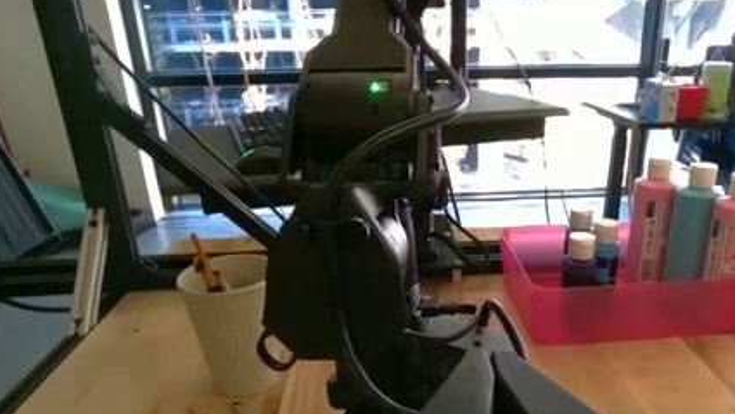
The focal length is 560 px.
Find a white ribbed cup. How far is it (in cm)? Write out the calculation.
Position in the image: (229, 310)
Edge pixels: (219, 256), (234, 396)
Apparent span = sqrt((234 - 219)^2 + (396 - 256)^2) = 141 px
Actual span: about 12.4 cm
Depth = focal length * actual span / apparent span = 560 * 12.4 / 141 = 49.2 cm
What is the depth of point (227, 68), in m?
3.342
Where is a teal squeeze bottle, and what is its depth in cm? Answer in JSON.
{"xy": [694, 207], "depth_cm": 58.6}
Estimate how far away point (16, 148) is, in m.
3.008
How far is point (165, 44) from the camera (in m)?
3.264
